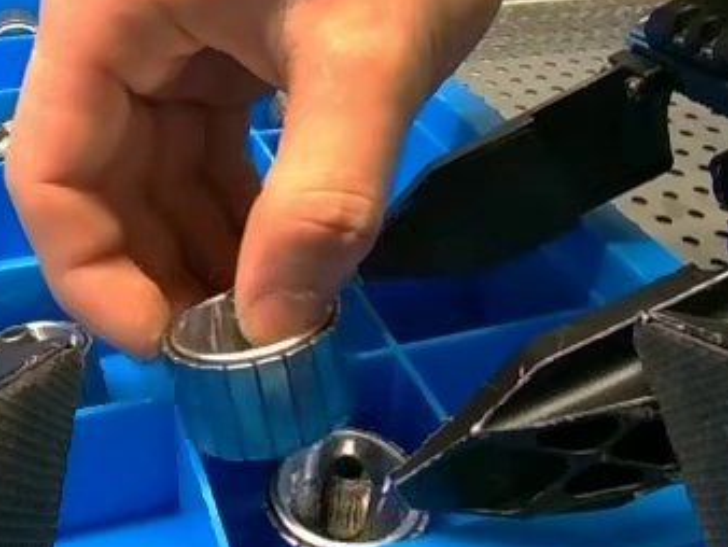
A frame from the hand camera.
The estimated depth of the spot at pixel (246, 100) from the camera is 18.0 cm.
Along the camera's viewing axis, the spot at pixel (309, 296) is 14.6 cm out.
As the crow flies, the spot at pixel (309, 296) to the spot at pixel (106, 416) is 5.2 cm.
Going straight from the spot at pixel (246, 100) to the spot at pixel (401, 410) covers 7.5 cm.
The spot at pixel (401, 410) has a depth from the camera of 18.8 cm.
